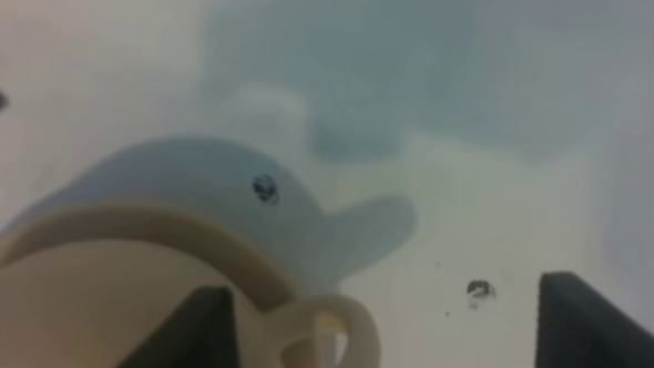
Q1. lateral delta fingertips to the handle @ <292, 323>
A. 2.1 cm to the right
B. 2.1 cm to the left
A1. B

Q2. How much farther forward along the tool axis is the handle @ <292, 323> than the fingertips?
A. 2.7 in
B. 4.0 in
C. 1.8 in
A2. C

